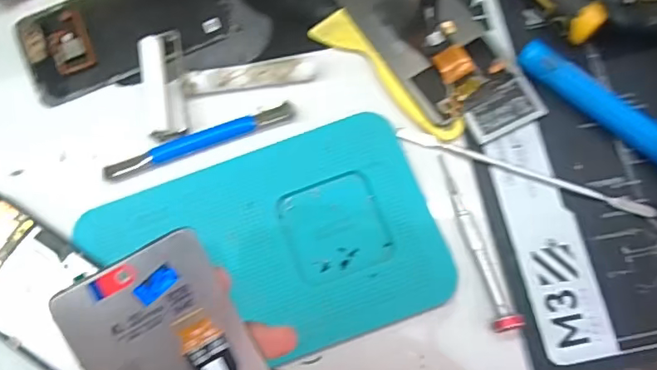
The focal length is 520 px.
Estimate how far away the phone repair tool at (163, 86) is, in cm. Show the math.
Opposite edges: (158, 35), (168, 138)
True size parallel to the image plane ~ 7.2 cm
Apparent size = sqrt((168 - 158)**2 + (138 - 35)**2) = 103 px
Depth = focal length * true size / apparent size = 520 * 7.2 / 103 = 36.3 cm
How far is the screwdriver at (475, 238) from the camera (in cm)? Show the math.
Opposite edges: (439, 154), (514, 331)
True size parallel to the image plane ~ 12.3 cm
Apparent size = sqrt((514 - 439)**2 + (331 - 154)**2) = 192 px
Depth = focal length * true size / apparent size = 520 * 12.3 / 192 = 33.3 cm
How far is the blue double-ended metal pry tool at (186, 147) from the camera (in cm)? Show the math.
Opposite edges: (102, 174), (294, 108)
True size parallel to the image plane ~ 13.9 cm
Apparent size = sqrt((294 - 102)**2 + (174 - 108)**2) = 203 px
Depth = focal length * true size / apparent size = 520 * 13.9 / 203 = 35.6 cm
